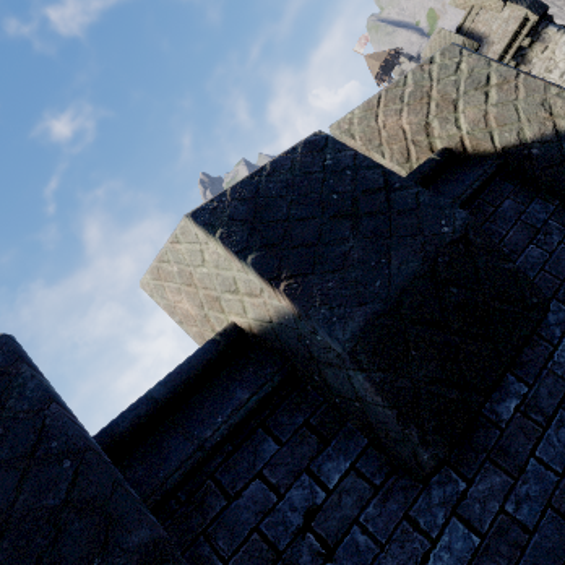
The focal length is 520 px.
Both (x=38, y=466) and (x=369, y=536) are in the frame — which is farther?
(x=369, y=536)

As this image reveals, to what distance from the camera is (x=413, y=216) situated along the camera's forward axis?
10.8 feet

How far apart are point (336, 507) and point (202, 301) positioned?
54.8 inches

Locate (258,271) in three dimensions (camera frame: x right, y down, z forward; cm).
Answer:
(-14, -7, 286)

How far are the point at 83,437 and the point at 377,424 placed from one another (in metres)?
1.44

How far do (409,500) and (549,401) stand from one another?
1.07 meters

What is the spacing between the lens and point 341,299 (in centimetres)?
284

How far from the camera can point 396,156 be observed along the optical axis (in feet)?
15.9

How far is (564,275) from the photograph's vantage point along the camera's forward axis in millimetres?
3954

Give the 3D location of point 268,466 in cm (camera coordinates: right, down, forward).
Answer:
(-10, 90, 281)

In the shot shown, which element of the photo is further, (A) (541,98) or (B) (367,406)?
(A) (541,98)

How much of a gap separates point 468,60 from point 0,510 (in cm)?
475

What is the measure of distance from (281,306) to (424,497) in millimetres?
1130

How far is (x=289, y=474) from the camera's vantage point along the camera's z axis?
9.21 feet

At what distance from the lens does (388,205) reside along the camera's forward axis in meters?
3.34

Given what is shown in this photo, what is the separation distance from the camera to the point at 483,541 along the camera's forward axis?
111 inches

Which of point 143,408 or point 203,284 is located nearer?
point 143,408

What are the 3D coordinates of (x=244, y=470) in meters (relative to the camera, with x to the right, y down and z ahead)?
(-0.22, 0.91, 2.77)

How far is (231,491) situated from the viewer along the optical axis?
2706mm

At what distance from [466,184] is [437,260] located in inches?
55.6

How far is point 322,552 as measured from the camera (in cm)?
264

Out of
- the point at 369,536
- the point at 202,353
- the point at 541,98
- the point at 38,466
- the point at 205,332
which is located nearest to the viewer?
the point at 38,466

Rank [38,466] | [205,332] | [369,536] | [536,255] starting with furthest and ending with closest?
[536,255] > [205,332] > [369,536] > [38,466]
